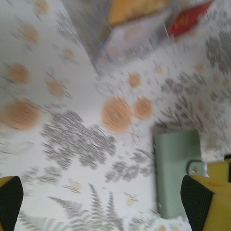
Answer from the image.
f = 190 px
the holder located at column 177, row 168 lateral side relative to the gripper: right
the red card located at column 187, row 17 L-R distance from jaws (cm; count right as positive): +11.8
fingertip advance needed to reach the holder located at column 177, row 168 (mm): 113
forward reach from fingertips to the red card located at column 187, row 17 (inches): 8.4
